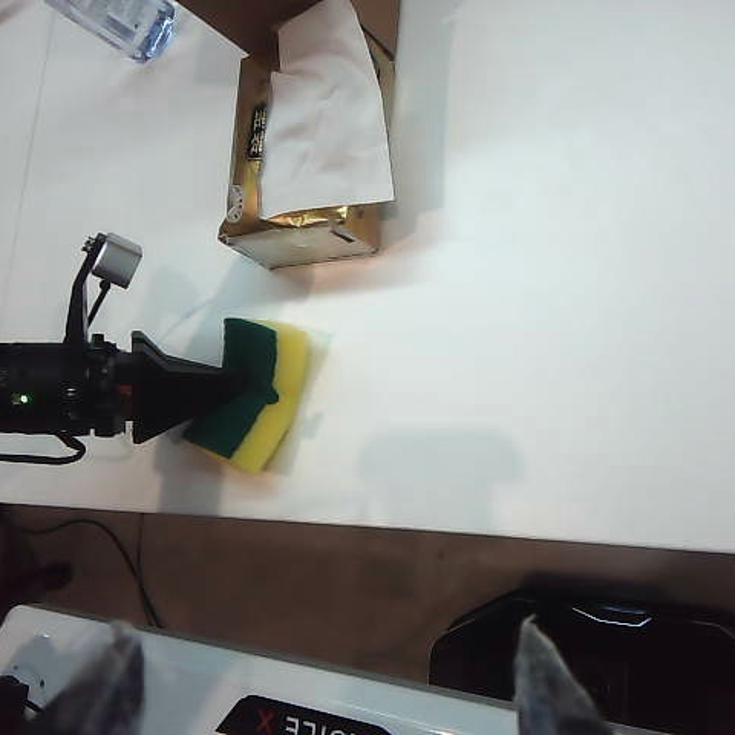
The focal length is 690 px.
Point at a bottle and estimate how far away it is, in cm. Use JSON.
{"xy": [135, 26], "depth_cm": 61.8}
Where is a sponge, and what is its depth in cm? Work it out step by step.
Position in the image: (244, 429)
Opposite edges: (228, 458), (276, 324)
Apparent span = sqrt((276 - 228)**2 + (458 - 324)**2) = 142 px
Real span ~ 9.7 cm
Distance from the camera = focal length * real span / apparent span = 690 * 9.7 / 142 = 47.1 cm
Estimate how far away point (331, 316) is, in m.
0.47
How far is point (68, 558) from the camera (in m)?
1.80
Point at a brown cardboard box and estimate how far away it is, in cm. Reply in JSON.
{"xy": [333, 233], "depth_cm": 43.3}
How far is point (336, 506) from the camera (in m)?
0.44
